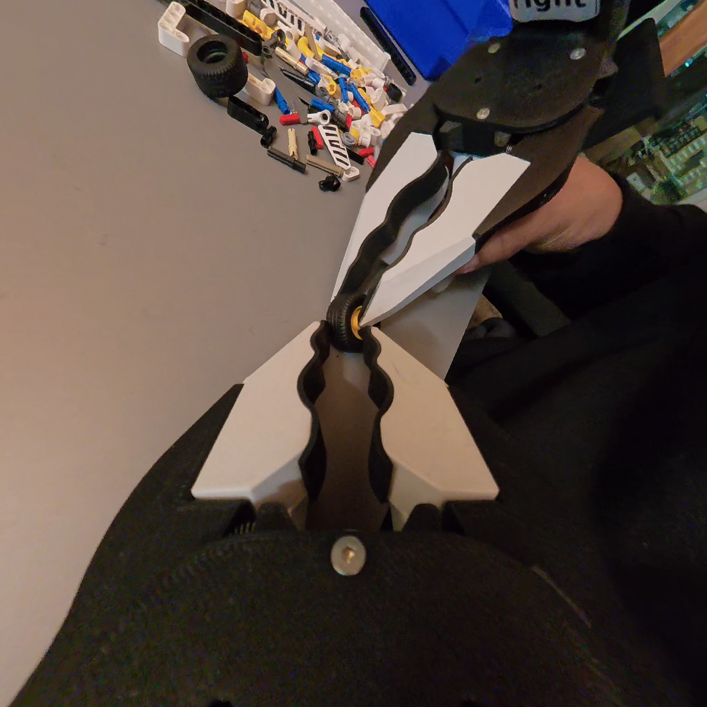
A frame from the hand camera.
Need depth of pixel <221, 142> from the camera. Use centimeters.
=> 16.8
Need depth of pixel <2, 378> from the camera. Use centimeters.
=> 9.7
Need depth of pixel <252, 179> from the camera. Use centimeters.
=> 17.0
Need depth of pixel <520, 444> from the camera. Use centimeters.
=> 16.5
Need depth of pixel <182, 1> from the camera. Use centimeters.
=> 17.6
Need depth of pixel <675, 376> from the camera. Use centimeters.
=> 14.7
